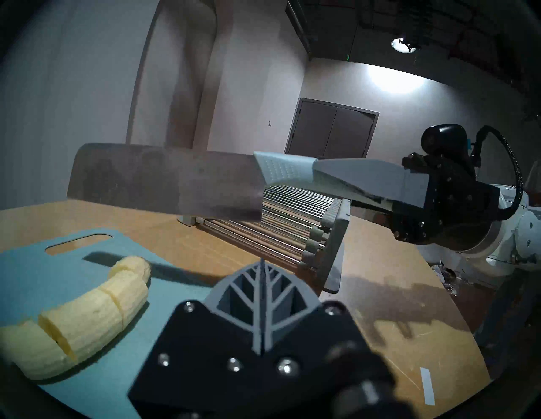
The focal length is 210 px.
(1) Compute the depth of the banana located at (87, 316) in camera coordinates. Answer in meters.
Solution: 0.099 metres
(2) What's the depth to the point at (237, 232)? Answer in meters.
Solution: 0.293 metres
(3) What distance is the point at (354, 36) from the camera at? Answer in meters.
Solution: 3.794 metres
